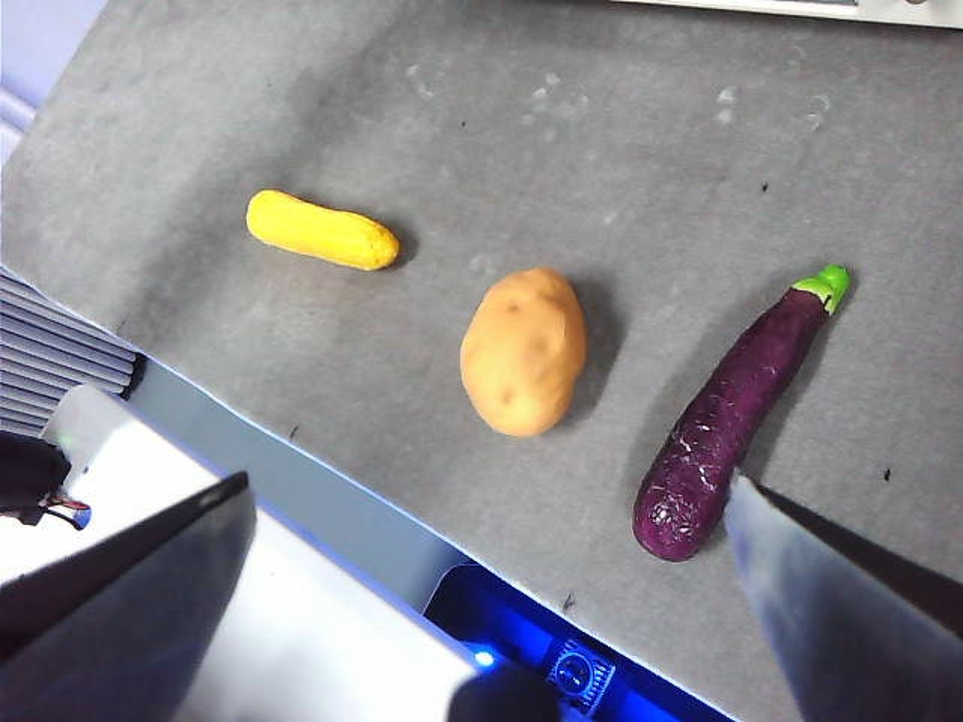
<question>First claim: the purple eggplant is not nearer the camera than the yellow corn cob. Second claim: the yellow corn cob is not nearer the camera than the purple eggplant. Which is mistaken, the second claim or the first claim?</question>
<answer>the first claim</answer>
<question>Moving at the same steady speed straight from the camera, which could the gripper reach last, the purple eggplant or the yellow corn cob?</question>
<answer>the yellow corn cob</answer>
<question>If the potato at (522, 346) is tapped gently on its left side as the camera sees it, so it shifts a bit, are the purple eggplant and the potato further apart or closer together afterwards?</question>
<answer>closer together</answer>
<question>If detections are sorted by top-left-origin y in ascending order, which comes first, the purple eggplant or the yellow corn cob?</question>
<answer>the yellow corn cob</answer>
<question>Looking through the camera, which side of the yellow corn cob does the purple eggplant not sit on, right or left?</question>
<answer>left</answer>
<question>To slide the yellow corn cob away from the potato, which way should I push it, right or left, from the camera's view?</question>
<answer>left</answer>
